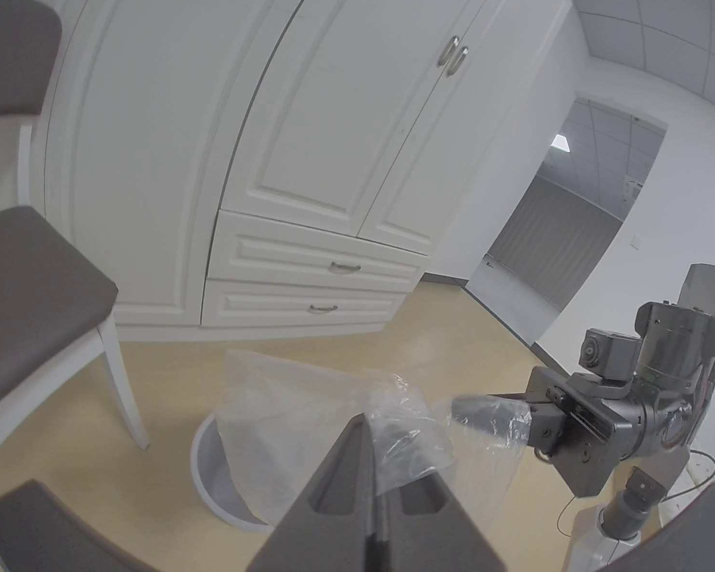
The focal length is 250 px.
<question>What's the depth to the spot at pixel (375, 157)? A rough figure will do.</question>
<answer>roughly 62cm</answer>
<question>The spot at pixel (561, 122) to the spot at pixel (401, 351), how far? A rough figure will do.</question>
<answer>roughly 268cm</answer>
<question>camera to the spot at pixel (545, 282) distance pls
A rough figure will do.</question>
<answer>roughly 508cm</answer>
<question>Is the spot at pixel (489, 378) more than 70cm from where the picture was taken? (yes/no)</question>
<answer>yes</answer>
<question>Identify the one closer to the camera: the spot at pixel (401, 351) or the spot at pixel (321, 247).</question>
<answer>the spot at pixel (321, 247)</answer>
<question>Which lies at the greater depth: the spot at pixel (561, 122) or the spot at pixel (262, 118)?</question>
<answer>the spot at pixel (561, 122)</answer>
<question>How long would a straight line from the spot at pixel (489, 378) to the spot at pixel (545, 282) be? A rough figure will do.</question>
<answer>roughly 540cm</answer>
